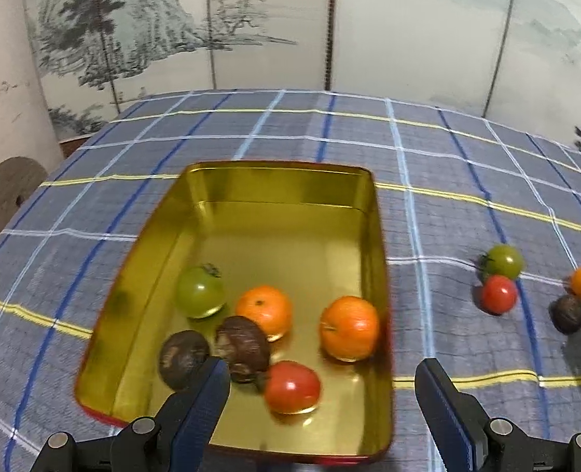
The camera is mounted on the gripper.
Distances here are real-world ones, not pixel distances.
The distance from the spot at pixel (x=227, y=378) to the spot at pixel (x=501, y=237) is 12.0 inches.
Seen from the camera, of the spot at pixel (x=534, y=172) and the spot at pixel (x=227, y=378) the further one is the spot at pixel (x=534, y=172).
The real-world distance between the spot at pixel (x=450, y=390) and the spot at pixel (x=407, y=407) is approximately 4.4 inches.
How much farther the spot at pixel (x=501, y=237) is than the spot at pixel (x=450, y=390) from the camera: 8.0 inches.
